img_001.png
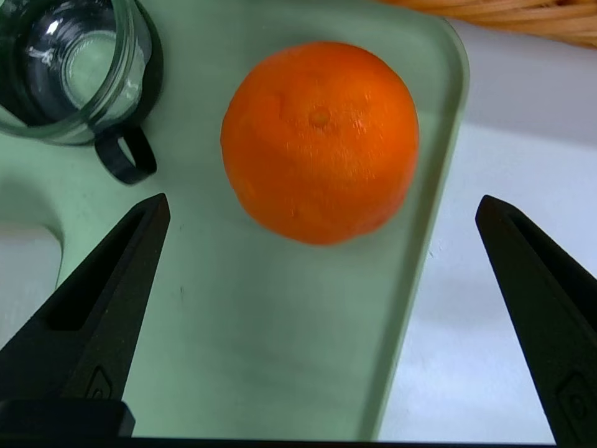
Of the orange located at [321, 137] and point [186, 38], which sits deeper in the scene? point [186, 38]
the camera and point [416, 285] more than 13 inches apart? No
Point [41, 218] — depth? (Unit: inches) 8.2
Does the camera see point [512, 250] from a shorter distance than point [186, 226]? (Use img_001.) Yes
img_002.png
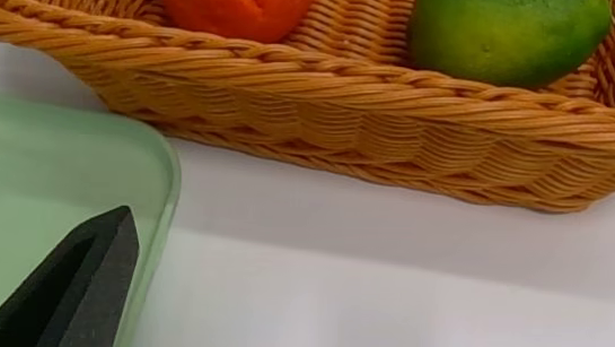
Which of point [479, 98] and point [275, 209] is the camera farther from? point [275, 209]
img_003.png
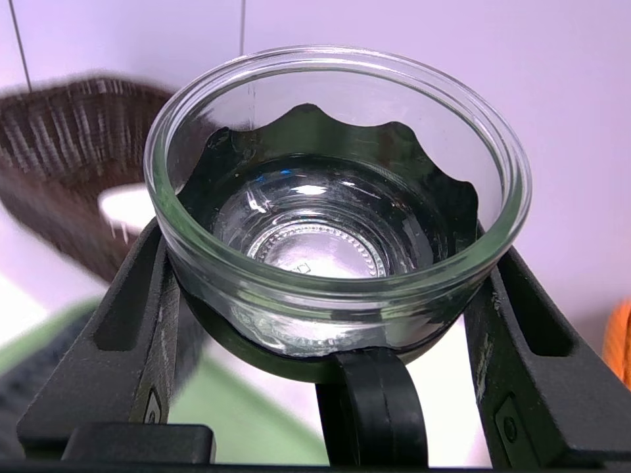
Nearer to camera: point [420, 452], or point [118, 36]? point [420, 452]
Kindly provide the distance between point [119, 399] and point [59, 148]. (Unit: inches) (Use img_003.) 17.6
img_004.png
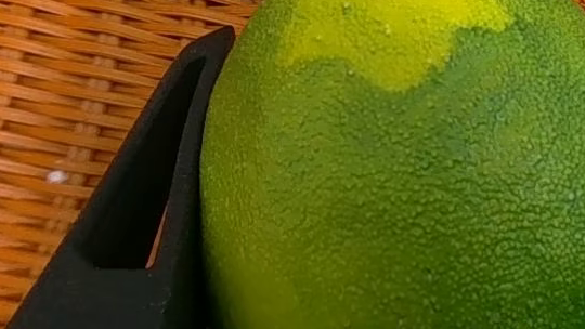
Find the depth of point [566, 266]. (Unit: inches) 3.1
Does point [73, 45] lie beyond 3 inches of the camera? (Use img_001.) Yes
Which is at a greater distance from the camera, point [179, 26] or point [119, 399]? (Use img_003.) point [179, 26]
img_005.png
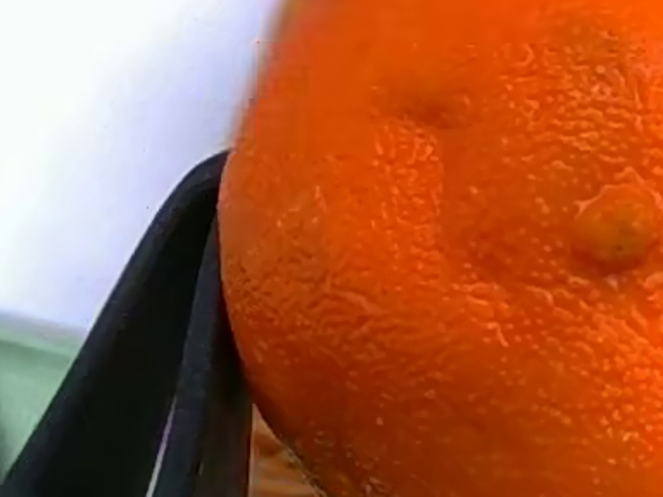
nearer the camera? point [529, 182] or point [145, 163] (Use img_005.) point [529, 182]
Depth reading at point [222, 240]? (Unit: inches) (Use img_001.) 8.0
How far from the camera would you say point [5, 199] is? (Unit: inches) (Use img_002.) 12.4
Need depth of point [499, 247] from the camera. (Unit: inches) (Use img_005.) 3.3
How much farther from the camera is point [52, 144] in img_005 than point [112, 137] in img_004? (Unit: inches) 7.2
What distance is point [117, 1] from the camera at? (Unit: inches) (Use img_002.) 14.2
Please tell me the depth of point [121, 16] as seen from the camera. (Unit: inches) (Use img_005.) 14.9
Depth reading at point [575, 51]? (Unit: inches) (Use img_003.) 10.1
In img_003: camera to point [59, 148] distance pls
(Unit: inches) 16.9
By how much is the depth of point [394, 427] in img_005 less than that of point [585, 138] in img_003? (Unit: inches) 7.2
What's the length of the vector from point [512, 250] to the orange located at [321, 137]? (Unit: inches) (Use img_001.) 2.5
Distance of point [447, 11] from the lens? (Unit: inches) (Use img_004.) 3.3
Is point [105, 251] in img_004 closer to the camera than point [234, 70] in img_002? Yes
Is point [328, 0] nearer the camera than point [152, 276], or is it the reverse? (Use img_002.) point [152, 276]
